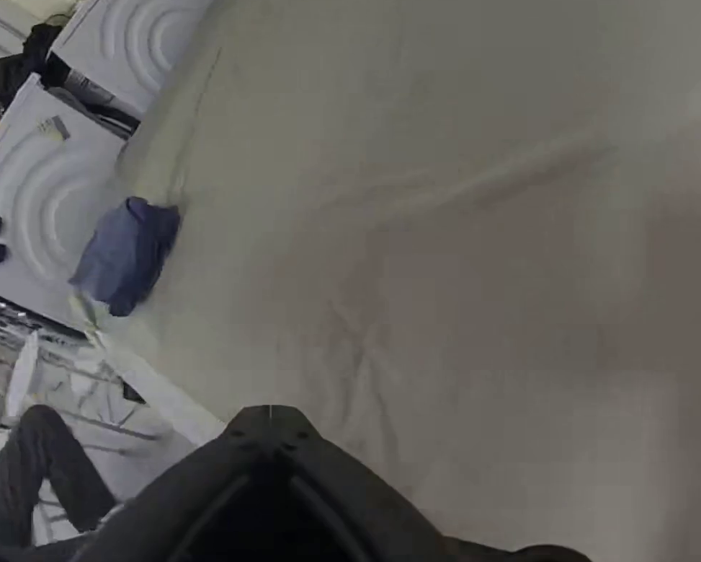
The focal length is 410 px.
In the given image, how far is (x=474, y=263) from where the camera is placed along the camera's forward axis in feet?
0.71

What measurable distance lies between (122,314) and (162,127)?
18.07 inches

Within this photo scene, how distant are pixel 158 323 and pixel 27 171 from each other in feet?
2.66

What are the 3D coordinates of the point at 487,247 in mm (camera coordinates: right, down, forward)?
(74, -17, 216)

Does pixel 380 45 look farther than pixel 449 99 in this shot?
Yes

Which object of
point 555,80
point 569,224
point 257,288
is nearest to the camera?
point 569,224

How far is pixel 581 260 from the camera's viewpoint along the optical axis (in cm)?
18.0

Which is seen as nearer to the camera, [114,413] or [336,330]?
[336,330]

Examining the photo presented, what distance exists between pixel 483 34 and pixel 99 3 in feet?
3.97

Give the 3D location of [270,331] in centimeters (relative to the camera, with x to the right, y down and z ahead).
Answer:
(-5.9, 3.8, 30.2)

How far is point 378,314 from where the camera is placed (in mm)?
245

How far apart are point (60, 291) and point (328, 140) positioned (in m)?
0.97

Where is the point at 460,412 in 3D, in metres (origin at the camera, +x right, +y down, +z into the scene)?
(0.054, 0.064, 0.192)

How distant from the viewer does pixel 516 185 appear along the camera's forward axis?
21.5cm

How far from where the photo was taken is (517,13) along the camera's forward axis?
0.25m

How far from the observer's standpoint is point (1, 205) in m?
0.78

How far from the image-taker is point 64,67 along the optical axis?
34.11 inches

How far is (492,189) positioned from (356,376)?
0.13m

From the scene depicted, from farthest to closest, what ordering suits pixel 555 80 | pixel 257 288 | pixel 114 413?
pixel 114 413, pixel 257 288, pixel 555 80

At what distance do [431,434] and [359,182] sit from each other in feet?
0.60

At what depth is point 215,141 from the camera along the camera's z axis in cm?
50.7

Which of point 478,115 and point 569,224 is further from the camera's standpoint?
point 478,115

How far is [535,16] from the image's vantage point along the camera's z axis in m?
0.24
